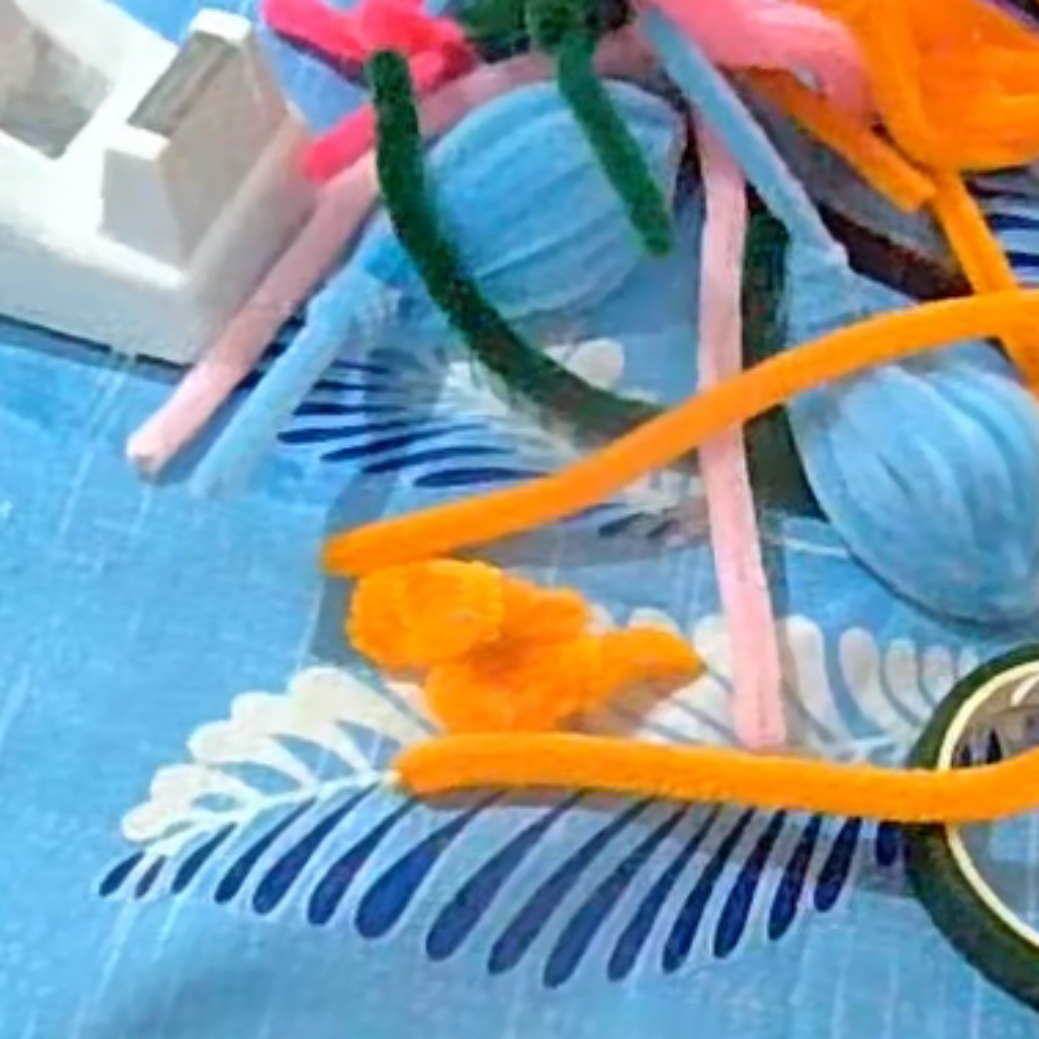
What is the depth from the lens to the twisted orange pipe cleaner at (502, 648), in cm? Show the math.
Edge pixels: (351, 646), (692, 648)
True size parallel to the image plane ≈ 5.1 cm
Apparent size = sqrt((692 - 351)^2 + (648 - 646)^2) = 341 px
Focal length ≈ 1690 px
Distance from the camera = focal length * true size / apparent size = 1690 * 5.1 / 341 = 25.3 cm
